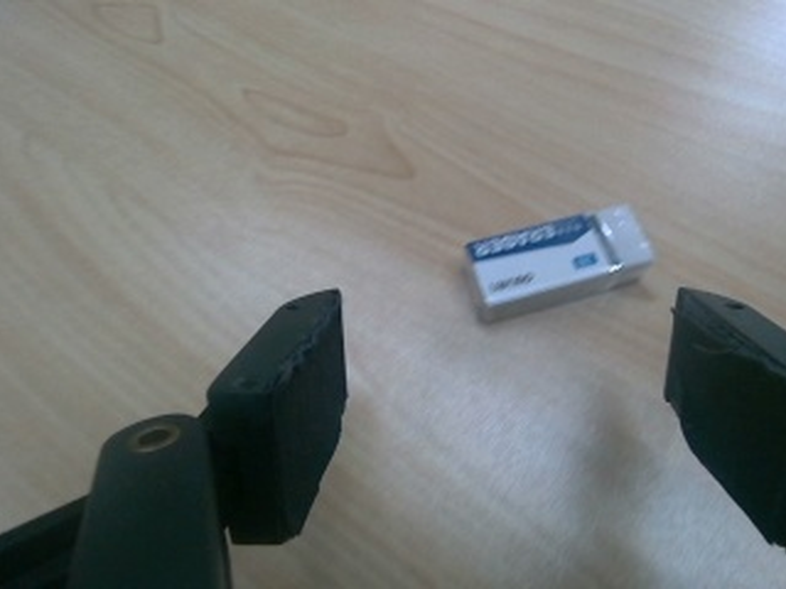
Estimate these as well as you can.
Input: What's your best estimate of how long the eraser located at x=556, y=261 is? No need to be exact. Don't use digits.
Output: Four centimetres.
Input: 0.86 centimetres wide hole, the eraser located at x=556, y=261 pass or not
(Y/N)
Output: N.
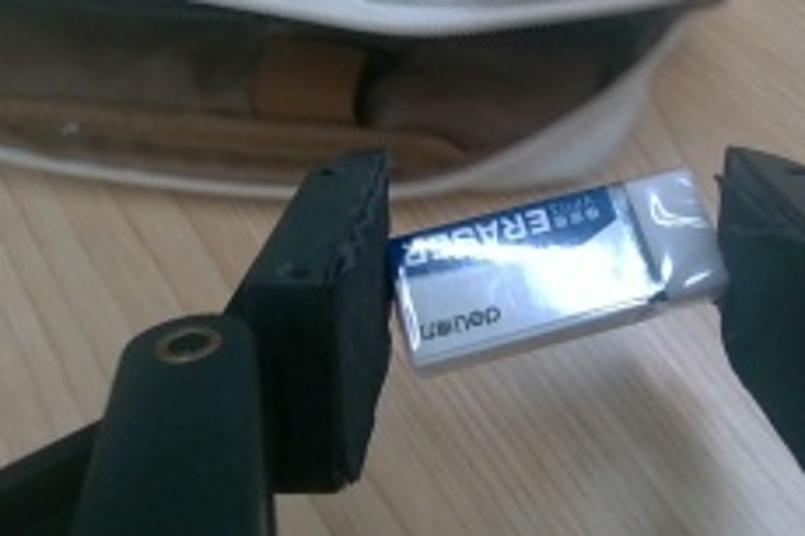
Input: What's your best estimate of how long the white eraser located at x=544, y=268 is? No need to be exact. Don't use digits.
Output: Four centimetres.
